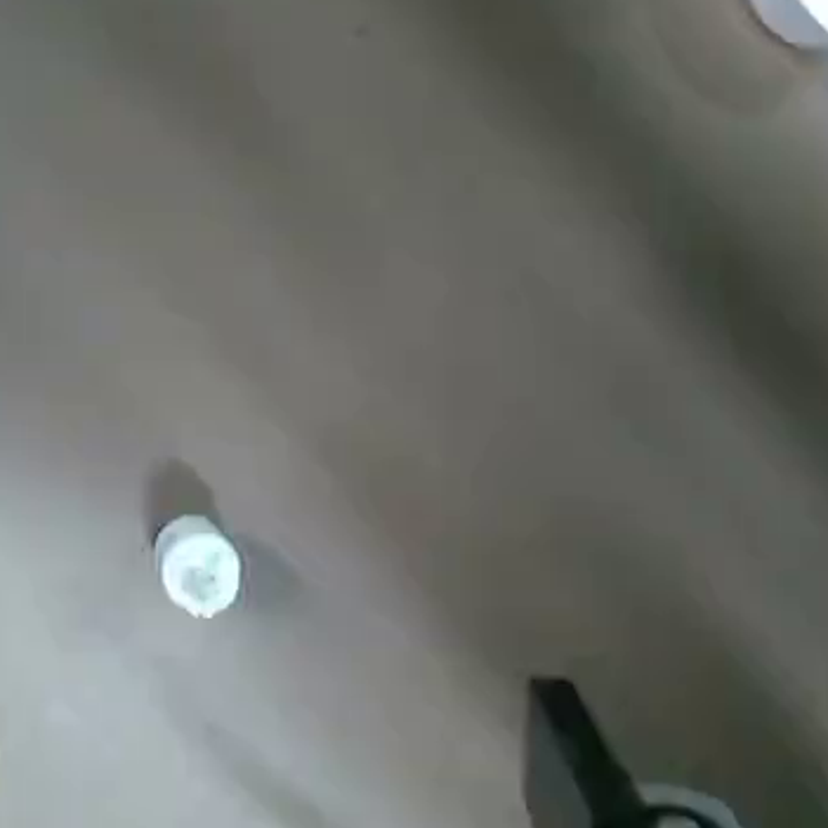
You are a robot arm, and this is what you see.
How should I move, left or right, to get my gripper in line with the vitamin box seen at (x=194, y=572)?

Left.

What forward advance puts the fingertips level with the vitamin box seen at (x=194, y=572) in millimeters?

~232 millimeters.

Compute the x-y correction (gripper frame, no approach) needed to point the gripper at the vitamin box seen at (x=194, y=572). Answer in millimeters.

47 millimeters to the left, then 55 millimeters down.

